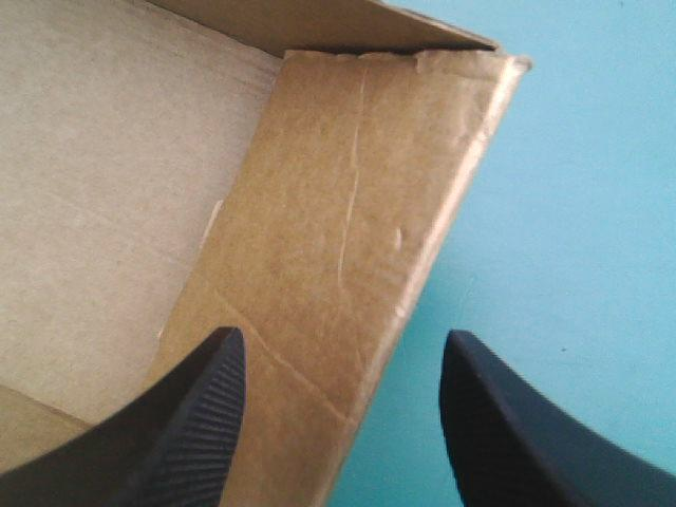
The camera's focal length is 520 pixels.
(1) From the camera, how far is the box @ (341,118)? (Unit: cm) Reply in plain English.
Solution: Maybe 15.1 centimetres.
(2) From the wrist cam's point of view, where is the box @ (341,118) relative to the gripper's aim, horizontally and vertically? (Unit: cm) Reply in plain English.
Solution: I'd say 0.0 centimetres to the left and 5.0 centimetres up.
